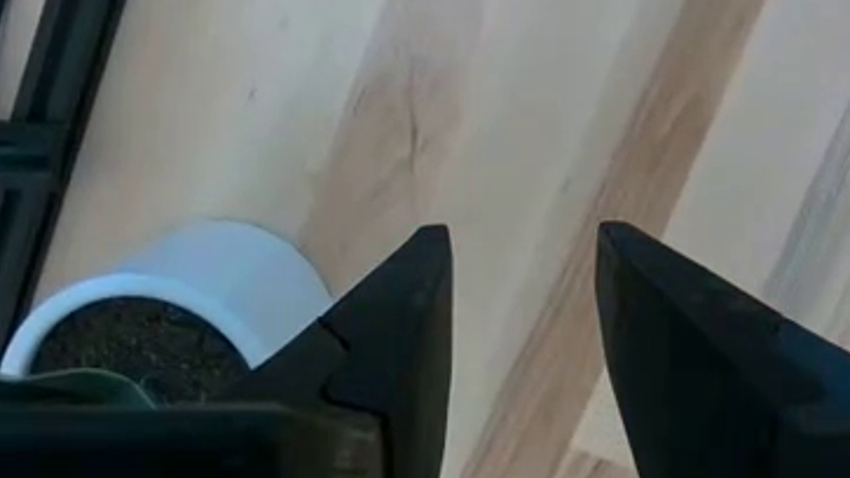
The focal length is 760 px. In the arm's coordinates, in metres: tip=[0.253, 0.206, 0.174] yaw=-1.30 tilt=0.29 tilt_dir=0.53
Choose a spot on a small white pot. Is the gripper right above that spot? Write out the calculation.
Small white pot: pixel (179, 294)
Going straight down, the gripper lands at: (518, 144)
Gap right in the picture ≈ -0.105 m
Gap up in the picture ≈ -0.041 m
Picture right, in the arm's axes = (cos(yaw), sin(yaw)) = (cos(-1.30), sin(-1.30)) = (0.267, -0.964)
Picture up, in the arm's axes = (-sin(yaw), cos(yaw)) = (0.964, 0.267)
Move = gap right × picture right + gap up × picture up = -0.105 × (0.267, -0.964) + (-0.041) × (0.964, 0.267) = (-0.068, 0.090) m
Target = tip + move = (0.253, 0.206) + (-0.068, 0.090) = (0.185, 0.296) m
Length of the move = √((-0.068)² + 0.090²) = 0.113 m
Lined up (within 0.02 m)? 0.113 ≥ 0.02, so no
